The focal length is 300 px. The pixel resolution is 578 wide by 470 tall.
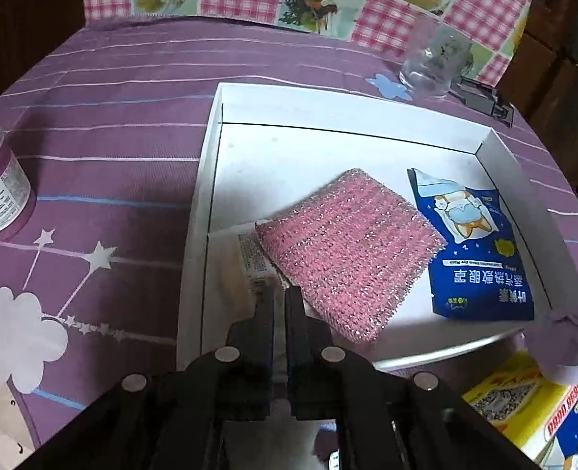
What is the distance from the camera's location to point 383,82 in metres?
0.34

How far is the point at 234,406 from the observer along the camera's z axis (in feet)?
0.22

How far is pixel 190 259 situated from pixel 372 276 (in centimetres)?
8.9

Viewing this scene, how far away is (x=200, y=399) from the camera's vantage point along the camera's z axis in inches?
2.48

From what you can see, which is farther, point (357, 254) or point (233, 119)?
point (233, 119)

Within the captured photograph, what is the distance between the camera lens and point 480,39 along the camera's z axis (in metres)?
0.34

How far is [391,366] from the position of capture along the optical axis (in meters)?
0.12

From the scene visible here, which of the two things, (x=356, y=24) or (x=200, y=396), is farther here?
(x=356, y=24)

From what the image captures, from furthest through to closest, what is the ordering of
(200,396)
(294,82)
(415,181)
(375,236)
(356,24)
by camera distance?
(356,24) > (294,82) > (415,181) > (375,236) > (200,396)

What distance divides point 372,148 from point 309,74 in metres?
0.14

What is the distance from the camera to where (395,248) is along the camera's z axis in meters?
0.16

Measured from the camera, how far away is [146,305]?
0.14m

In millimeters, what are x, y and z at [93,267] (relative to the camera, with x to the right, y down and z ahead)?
(-114, 21, 150)

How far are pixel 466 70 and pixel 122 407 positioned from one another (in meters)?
0.61

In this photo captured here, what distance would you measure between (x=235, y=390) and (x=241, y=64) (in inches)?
13.41

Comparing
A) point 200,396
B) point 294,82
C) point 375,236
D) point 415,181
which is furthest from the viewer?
point 294,82

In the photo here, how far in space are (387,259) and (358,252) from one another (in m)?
0.02

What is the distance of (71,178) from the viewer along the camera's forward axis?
18.3cm

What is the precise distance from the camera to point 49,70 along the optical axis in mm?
279

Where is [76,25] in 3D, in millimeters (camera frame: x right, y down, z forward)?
(-403, -392, 357)

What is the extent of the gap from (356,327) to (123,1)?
565mm

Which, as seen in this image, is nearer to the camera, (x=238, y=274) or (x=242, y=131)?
(x=238, y=274)

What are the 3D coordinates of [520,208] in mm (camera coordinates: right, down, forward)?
(213, -20, 215)
